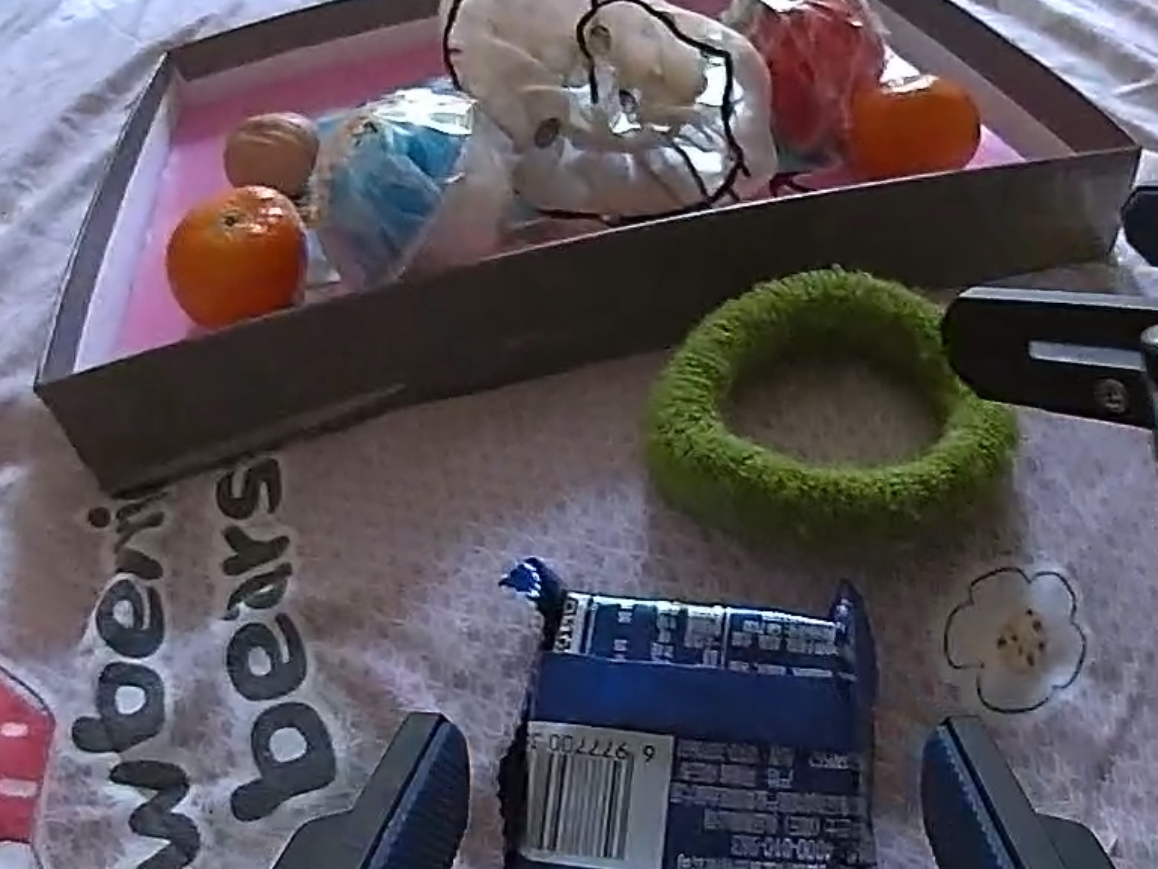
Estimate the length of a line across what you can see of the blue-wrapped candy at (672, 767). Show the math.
True span ≈ 5.7 cm
Opposite edges: (505, 755), (870, 783)
Span in the image = √((870 - 505)² + (783 - 755)²) = 366 px
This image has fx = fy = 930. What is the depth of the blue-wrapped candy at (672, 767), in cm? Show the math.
Distance from the camera = focal length · true span / span in the image = 930 · 5.7 / 366 = 14.5 cm
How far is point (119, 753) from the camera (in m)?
0.150
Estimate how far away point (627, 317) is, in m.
0.218
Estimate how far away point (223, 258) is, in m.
0.211
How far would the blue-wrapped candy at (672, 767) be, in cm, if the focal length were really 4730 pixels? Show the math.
Distance from the camera = focal length · true span / span in the image = 4730 · 5.7 / 366 = 73.7 cm
